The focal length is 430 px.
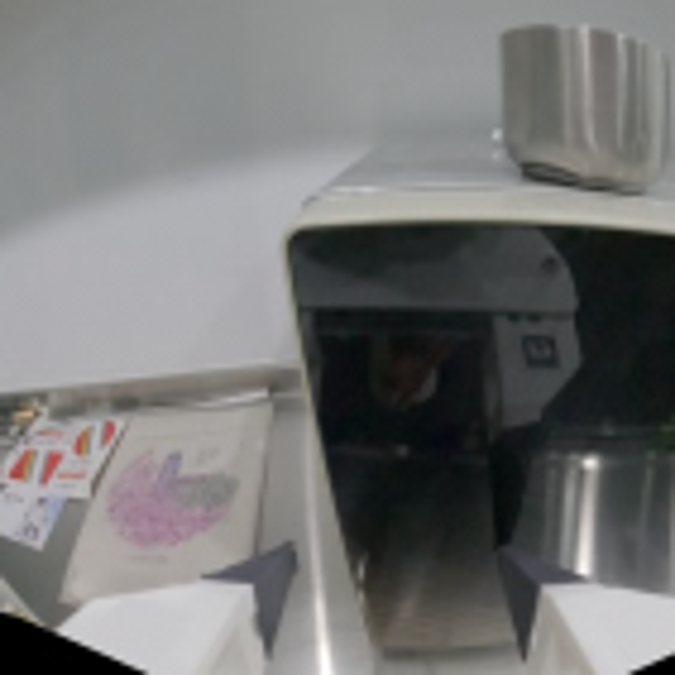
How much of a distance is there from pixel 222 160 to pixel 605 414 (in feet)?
1.460

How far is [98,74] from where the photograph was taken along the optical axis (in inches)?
14.36

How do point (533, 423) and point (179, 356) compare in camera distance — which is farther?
point (179, 356)

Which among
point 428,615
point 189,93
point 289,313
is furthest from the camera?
point 289,313

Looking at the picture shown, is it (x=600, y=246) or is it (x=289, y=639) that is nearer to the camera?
(x=600, y=246)

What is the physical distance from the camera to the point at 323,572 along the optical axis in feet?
1.026

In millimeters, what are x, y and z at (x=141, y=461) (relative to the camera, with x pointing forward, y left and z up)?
(458, 245, -147)

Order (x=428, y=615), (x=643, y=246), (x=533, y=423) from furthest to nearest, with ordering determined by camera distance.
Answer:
1. (x=428, y=615)
2. (x=533, y=423)
3. (x=643, y=246)

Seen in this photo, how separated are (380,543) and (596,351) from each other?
10.6cm

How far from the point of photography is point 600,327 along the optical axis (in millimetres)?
90

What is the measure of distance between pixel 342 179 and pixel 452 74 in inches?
13.59

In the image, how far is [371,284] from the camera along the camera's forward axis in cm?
9.6

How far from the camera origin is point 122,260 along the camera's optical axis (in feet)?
1.578

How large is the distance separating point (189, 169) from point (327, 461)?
0.418m

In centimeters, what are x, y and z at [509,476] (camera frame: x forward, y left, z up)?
(12.0, -5.4, -4.4)

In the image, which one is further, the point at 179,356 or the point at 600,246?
the point at 179,356

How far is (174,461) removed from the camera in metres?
0.452

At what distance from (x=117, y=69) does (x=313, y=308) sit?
49.3cm

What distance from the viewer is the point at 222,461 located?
445 mm

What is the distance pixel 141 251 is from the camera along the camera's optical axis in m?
0.476

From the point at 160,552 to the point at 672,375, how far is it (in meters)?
0.415

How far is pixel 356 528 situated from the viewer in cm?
14.4

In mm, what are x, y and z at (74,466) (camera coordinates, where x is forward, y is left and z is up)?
(459, 360, -164)
